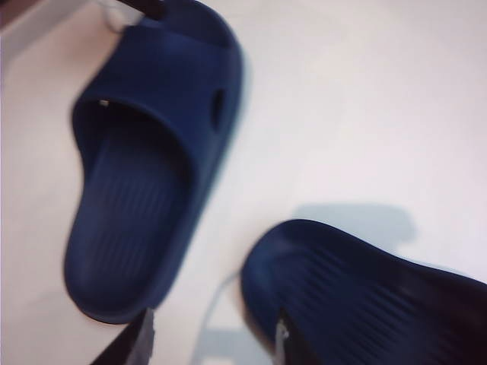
Relative to the jaws, the side-to-side position of the slipper near (157, 142) is 7.6cm left.
Looking through the camera, the slipper near (157, 142) is about 30.8cm away.
